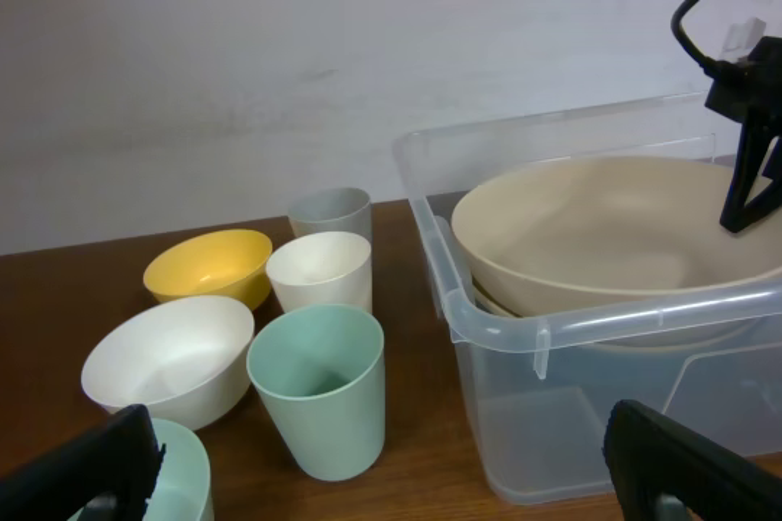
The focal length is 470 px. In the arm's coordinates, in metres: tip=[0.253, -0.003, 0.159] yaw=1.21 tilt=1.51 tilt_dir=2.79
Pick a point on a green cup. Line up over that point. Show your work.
Green cup: pixel (316, 363)
Going straight down, the gripper lands: below the picture
Error right in the picture ≈ -0.058 m
Error up in the picture ≈ 0.160 m
Picture right, in the arm's axes = (cos(yaw), sin(yaw)) = (cos(1.21), sin(1.21)) = (0.353, 0.936)
Picture up, in the arm's axes = (-sin(yaw), cos(yaw)) = (-0.936, 0.353)
Move = error right * picture right + error up * picture up = -0.058 * (0.353, 0.936) + 0.160 * (-0.936, 0.353) = (-0.170, 0.002) m
New position = tip + move = (0.253, -0.003) + (-0.170, 0.002) = (0.083, -0.001) m
Length of the move = sqrt((-0.170)^2 + 0.002^2) = 0.170 m
Lined up before the move (within 0.02 m)? 0.170 >= 0.02, so no
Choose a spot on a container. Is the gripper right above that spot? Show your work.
Container: pixel (747, 381)
Going straight down, the gripper lands: below the picture
Error right in the picture ≈ 0.149 m
Error up in the picture ≈ 0.084 m
Picture right, in the arm's axes = (cos(yaw), sin(yaw)) = (cos(1.21), sin(1.21)) = (0.353, 0.936)
Picture up, in the arm's axes = (-sin(yaw), cos(yaw)) = (-0.936, 0.353)
Move = error right * picture right + error up * picture up = 0.149 * (0.353, 0.936) + 0.084 * (-0.936, 0.353) = (-0.026, 0.169) m
New position = tip + move = (0.253, -0.003) + (-0.026, 0.169) = (0.227, 0.166) m
Length of the move = sqrt((-0.026)^2 + 0.169^2) = 0.171 m
Lined up (within 0.02 m)? 0.171 >= 0.02, so no
